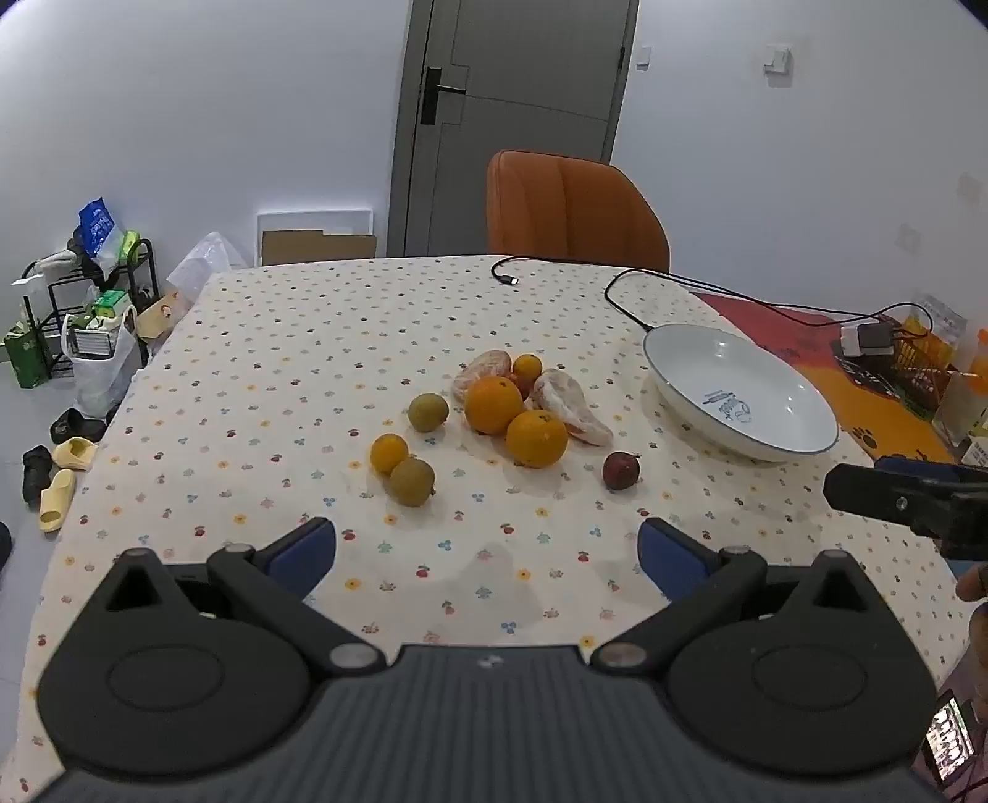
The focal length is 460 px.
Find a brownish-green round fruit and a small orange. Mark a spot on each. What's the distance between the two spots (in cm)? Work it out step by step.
Brownish-green round fruit: pixel (427, 411), depth: about 30.4 cm
Small orange: pixel (492, 403), depth: about 30.7 cm
Offset across the image: about 4.4 cm
Depth offset = 30.7 - 30.4 = 0.3 cm
Distance = sqrt(offset across the image^2 + depth offset^2) = sqrt(4.4^2 + 0.3^2) = 4.4 cm
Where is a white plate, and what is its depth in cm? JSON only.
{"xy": [735, 391], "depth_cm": 41.7}
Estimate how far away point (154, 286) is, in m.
1.444
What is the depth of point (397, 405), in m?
0.336
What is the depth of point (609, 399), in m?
0.376
